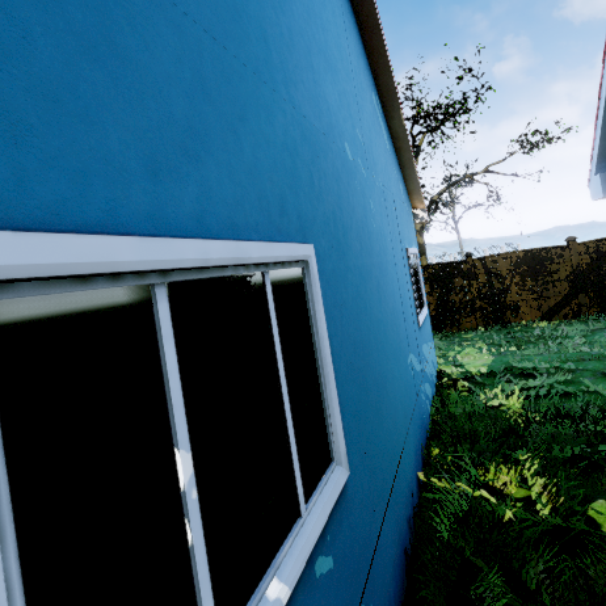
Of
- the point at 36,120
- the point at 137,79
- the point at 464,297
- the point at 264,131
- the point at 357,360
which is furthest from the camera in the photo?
the point at 464,297

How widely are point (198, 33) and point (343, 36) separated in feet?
11.7

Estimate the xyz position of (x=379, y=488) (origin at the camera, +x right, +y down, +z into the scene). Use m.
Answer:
(0.60, 1.41, 3.37)

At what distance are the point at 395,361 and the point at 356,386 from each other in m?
1.75

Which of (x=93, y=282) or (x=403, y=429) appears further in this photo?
(x=403, y=429)

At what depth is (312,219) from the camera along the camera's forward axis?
2.68 meters

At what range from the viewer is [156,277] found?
128 centimetres

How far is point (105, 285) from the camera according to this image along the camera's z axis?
110 centimetres

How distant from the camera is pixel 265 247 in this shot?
6.28 ft

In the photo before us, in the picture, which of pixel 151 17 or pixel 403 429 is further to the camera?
pixel 403 429

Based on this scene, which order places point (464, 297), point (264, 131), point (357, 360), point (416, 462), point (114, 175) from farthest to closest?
point (464, 297), point (416, 462), point (357, 360), point (264, 131), point (114, 175)

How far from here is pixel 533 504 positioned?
15.1 feet

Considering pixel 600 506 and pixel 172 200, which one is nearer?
pixel 172 200

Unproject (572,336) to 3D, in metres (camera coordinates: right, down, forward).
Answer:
(7.12, 0.84, 10.84)

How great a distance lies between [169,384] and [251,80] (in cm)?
157

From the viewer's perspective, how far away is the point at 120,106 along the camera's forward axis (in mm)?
1188

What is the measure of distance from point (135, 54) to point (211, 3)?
2.41 ft

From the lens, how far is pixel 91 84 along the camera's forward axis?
110 cm

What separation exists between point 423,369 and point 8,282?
6.77 m

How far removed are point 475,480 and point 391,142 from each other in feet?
18.5

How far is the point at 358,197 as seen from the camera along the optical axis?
13.5ft

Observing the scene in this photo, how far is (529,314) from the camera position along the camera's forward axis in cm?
1326

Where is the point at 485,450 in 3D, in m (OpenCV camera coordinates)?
(2.48, 1.96, 5.77)
